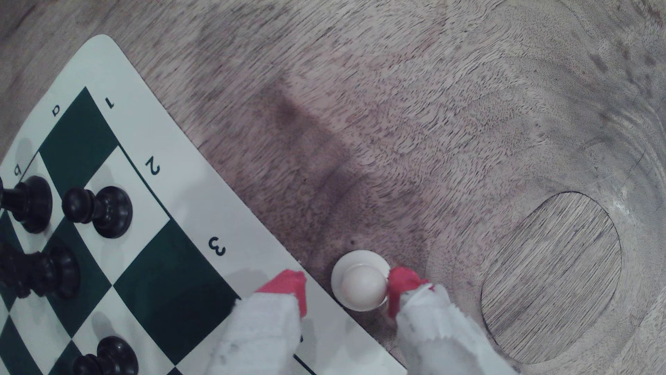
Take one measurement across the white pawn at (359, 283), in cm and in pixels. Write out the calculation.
True size ≈ 1.9 cm
Edge pixels: (356, 310), (363, 249)
Apparent size = √((363 − 356)² + (310 − 249)²) = 61 px
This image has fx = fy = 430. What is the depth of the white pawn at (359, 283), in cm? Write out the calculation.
Distance from the camera = focal length × true size ÷ apparent size = 430 × 1.9 ÷ 61 = 13.4 cm
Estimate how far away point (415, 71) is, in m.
0.140
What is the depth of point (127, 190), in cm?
13.5
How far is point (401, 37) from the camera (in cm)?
14.1
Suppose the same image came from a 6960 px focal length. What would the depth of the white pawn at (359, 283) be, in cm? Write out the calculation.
Distance from the camera = focal length × true size ÷ apparent size = 6960 × 1.9 ÷ 61 = 216.8 cm
